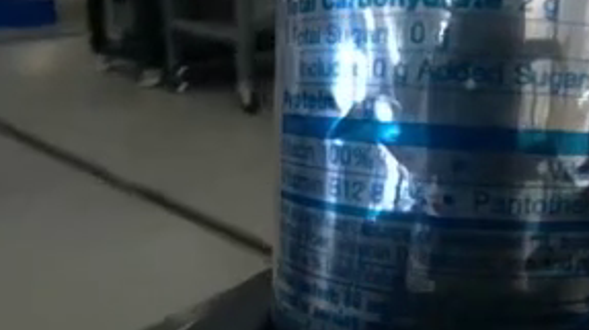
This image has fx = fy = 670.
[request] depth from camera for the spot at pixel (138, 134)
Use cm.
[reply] 322.1 centimetres
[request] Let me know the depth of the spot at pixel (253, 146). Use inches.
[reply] 125.0 inches
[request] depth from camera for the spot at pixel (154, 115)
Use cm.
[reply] 351.0 centimetres
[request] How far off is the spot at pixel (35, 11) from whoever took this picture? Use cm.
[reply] 469.7 centimetres
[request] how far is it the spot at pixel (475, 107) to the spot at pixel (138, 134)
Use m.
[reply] 3.240 metres
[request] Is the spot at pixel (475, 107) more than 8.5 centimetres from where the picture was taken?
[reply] no
